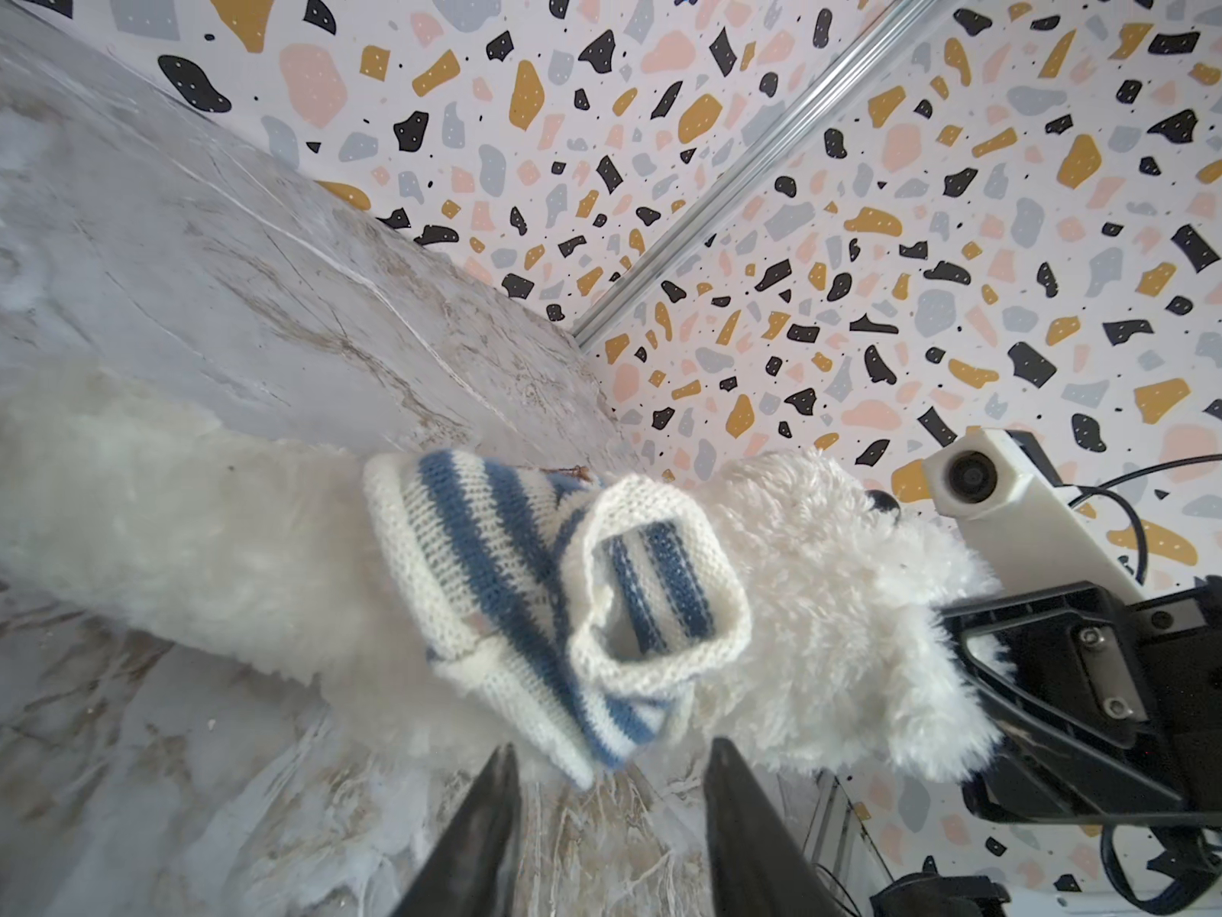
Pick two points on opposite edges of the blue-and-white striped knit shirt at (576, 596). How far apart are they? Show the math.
True size ≈ 8.8 cm
Opposite edges: (396, 456), (690, 685)
Size in pixels = √((690 − 396)² + (685 − 456)²) = 373 px
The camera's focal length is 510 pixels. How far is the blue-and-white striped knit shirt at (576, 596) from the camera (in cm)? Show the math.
Distance = focal length × true size ÷ size in pixels = 510 × 8.8 ÷ 373 = 12.0 cm
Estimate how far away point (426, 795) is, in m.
0.251
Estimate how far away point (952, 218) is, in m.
0.700
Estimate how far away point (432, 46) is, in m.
0.483
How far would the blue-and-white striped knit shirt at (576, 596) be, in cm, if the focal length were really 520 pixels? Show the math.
Distance = focal length × true size ÷ size in pixels = 520 × 8.8 ÷ 373 = 12.3 cm
